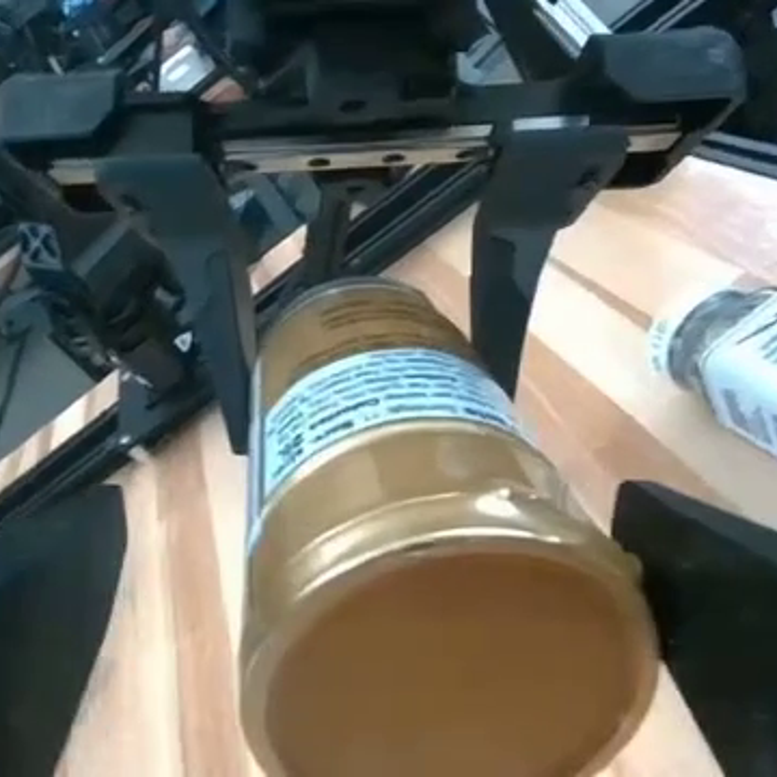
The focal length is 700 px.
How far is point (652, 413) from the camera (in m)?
0.305
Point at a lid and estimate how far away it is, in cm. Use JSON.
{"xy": [473, 670], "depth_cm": 9.1}
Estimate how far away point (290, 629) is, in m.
0.087
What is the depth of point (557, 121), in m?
0.180
